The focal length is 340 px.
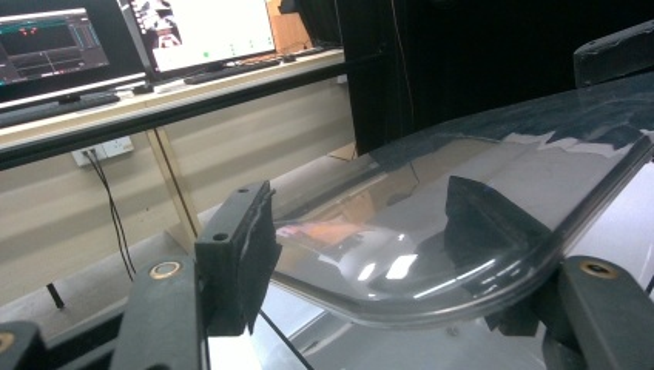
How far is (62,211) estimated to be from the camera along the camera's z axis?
108.2cm

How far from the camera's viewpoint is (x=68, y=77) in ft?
4.233

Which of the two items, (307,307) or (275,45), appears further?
(275,45)

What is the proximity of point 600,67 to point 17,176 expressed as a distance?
135.0 cm

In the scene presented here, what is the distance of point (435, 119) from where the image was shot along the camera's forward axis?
150.8cm

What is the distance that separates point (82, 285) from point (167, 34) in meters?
1.161

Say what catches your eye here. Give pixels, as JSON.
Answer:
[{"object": "lid", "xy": [477, 168]}]

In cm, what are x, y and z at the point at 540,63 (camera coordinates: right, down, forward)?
(71.8, -41.0, 112.1)

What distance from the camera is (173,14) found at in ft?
4.633

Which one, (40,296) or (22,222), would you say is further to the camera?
(40,296)

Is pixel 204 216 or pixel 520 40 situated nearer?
pixel 520 40

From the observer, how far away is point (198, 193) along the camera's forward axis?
54.85 inches

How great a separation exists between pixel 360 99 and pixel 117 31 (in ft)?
3.306

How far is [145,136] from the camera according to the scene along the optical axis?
1.201m

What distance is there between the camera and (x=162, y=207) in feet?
4.259

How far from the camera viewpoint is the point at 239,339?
250 millimetres

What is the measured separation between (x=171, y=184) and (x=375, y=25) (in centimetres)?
99.3

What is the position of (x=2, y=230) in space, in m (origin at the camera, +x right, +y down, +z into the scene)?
(-0.983, 0.136, 1.005)
